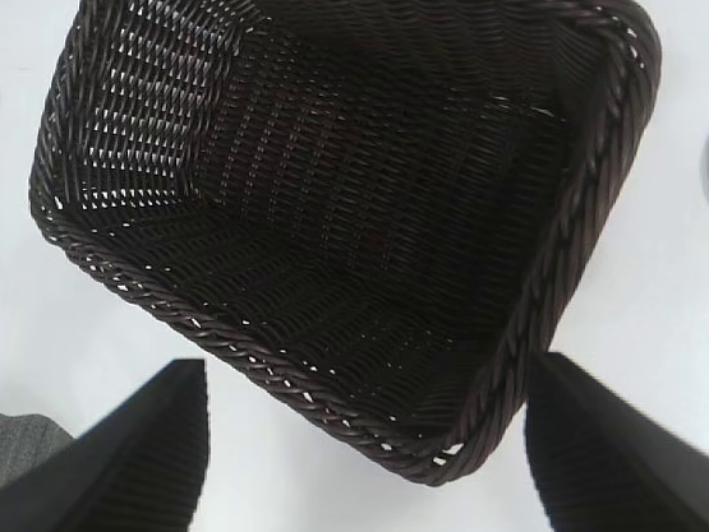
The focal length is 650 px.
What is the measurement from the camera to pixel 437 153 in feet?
1.076

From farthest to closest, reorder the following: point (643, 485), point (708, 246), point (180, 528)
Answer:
point (708, 246) > point (180, 528) > point (643, 485)

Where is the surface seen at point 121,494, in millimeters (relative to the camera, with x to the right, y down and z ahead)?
(-29, 29, 85)

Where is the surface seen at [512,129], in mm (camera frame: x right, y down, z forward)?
(76, -66, 314)

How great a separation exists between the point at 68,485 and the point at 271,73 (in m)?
0.325

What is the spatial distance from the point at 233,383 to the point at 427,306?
0.124 m

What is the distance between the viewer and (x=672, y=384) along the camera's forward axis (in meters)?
0.284

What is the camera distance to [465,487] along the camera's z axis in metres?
0.318

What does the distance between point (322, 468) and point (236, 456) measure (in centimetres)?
5.2

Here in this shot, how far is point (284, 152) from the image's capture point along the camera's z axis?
0.366 m

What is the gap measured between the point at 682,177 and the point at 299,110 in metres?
0.197

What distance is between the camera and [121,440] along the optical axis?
0.090 metres

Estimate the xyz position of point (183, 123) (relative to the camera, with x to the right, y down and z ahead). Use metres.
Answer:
(-0.099, -0.083, 0.376)

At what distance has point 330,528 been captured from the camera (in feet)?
1.122

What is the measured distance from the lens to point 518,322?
0.625 feet

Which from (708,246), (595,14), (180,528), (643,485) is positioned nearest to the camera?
(643,485)

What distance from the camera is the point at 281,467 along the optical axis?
1.164 feet

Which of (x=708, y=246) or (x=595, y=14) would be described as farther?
(x=708, y=246)

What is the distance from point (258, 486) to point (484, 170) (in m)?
0.206

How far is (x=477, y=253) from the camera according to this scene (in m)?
0.314

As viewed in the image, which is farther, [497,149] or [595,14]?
[497,149]

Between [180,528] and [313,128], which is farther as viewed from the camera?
[313,128]

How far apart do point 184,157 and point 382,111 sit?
0.402 feet
